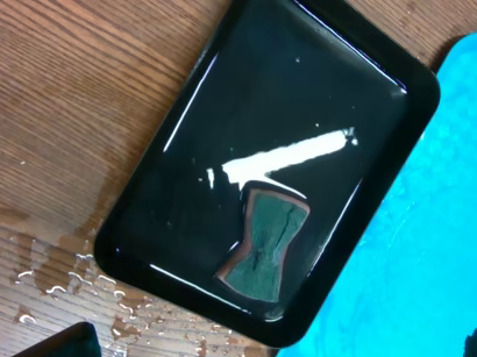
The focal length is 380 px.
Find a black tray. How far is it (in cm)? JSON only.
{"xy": [296, 121], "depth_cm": 32.7}
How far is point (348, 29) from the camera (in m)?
0.315
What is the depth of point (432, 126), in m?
0.363
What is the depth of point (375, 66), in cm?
33.4
